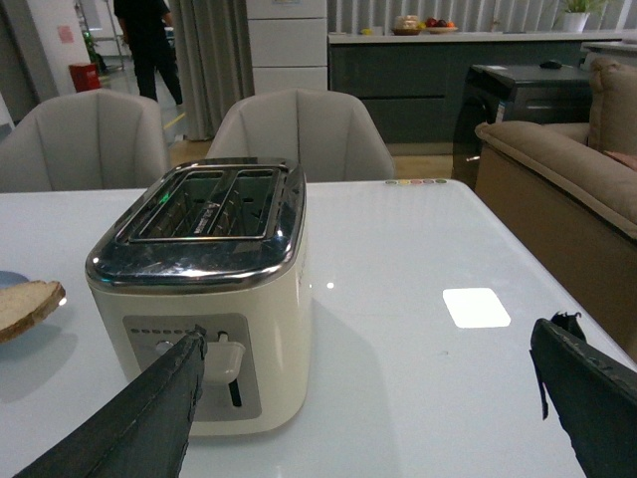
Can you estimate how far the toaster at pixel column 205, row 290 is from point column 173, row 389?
0.174 metres.
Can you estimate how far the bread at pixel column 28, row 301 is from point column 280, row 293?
0.338 metres.
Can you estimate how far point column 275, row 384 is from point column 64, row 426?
0.229 metres.
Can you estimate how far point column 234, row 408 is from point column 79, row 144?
1.001 metres.
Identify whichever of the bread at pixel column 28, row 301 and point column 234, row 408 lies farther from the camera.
The bread at pixel column 28, row 301.
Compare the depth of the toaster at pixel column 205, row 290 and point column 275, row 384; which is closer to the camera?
The toaster at pixel column 205, row 290.
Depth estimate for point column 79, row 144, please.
1.034 metres.
